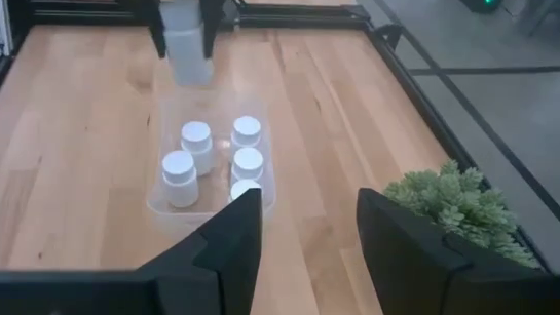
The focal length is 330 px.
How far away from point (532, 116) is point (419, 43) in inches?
38.04

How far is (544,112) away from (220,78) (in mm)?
2584

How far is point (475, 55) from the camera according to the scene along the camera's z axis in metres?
2.680

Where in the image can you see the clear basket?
(162, 198)

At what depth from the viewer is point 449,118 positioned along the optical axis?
210.6 centimetres

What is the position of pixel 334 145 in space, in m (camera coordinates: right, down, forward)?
(0.088, -0.020, 0.542)

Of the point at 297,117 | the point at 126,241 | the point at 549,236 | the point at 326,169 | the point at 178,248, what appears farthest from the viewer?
the point at 549,236

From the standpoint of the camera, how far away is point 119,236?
15.53 inches

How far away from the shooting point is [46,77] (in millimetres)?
549

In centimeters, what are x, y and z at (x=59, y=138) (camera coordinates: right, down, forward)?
(-32.3, -2.9, 47.3)

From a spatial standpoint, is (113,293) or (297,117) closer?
(113,293)

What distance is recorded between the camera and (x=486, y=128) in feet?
6.887

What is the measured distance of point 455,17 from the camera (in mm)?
3093

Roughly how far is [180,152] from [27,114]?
289 millimetres

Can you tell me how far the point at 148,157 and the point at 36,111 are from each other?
7.94 inches

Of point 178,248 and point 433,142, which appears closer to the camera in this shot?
point 178,248

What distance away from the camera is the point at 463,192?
1.120ft

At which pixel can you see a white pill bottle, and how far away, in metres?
(187,43), 0.281 metres

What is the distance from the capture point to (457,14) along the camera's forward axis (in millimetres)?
3132
